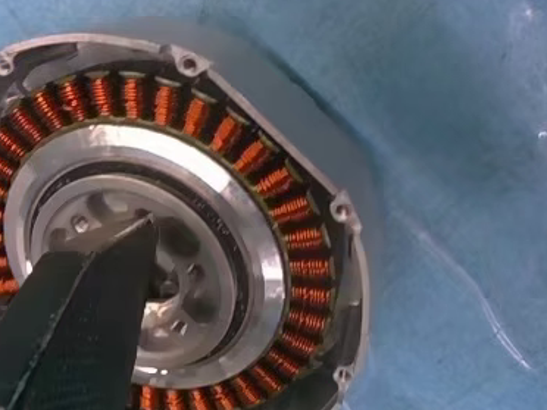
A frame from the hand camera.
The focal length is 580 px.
Question: Can you tell how far the motor housing at (205, 296) is from the camera (meters)?
Answer: The distance between the lens and the motor housing at (205, 296) is 0.113 m.

Question: depth of the point at (455, 353)
Use meters.
Answer: The distance from the camera to the point at (455, 353) comes out to 0.142 m.

Question: Say how far the point at (105, 113) is from the motor housing at (205, 296). Use meters.
Answer: The straight-line distance between the point at (105, 113) and the motor housing at (205, 296) is 0.039 m.

